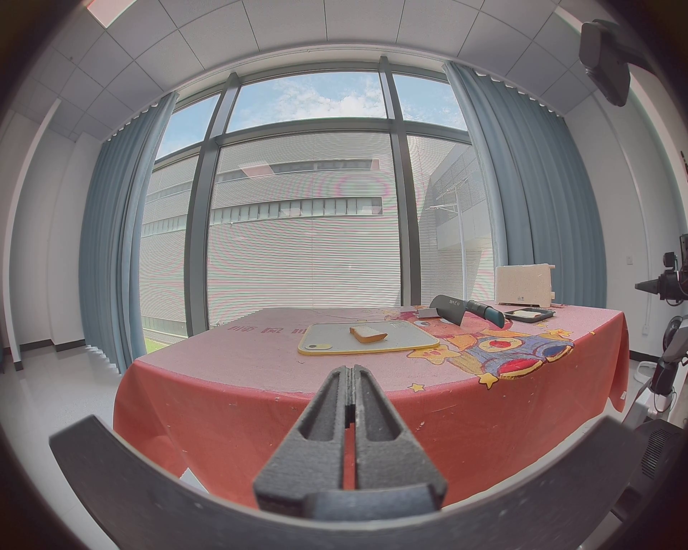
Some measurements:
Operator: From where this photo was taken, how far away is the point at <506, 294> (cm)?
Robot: 61.3 centimeters
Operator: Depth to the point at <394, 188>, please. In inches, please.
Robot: 45.6 inches
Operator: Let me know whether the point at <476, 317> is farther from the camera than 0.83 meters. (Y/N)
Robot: N
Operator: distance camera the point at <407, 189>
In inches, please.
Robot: 41.4 inches
